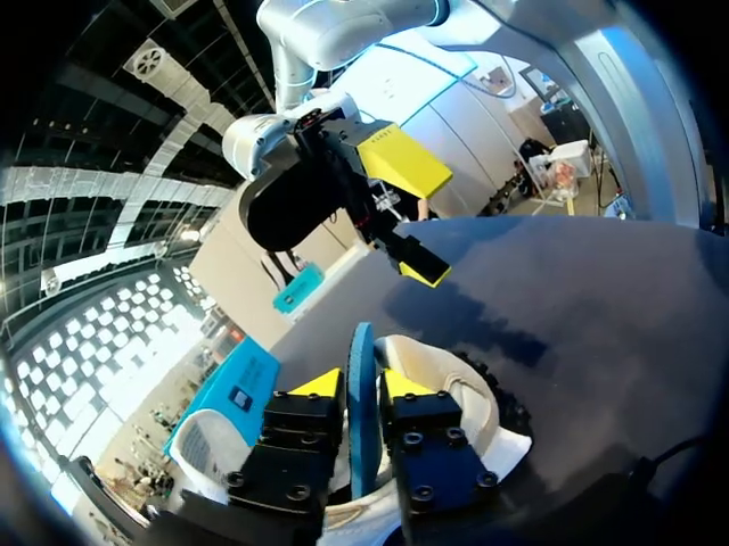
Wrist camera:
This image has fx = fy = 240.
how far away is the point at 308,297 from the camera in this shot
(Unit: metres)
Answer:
1.696 metres
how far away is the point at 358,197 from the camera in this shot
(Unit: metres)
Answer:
0.189 metres
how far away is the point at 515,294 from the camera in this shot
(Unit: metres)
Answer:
0.227 metres
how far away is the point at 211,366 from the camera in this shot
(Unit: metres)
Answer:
4.728 metres
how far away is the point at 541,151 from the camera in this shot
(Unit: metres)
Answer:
1.616 metres
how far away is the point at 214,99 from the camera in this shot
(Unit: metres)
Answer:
3.018 metres
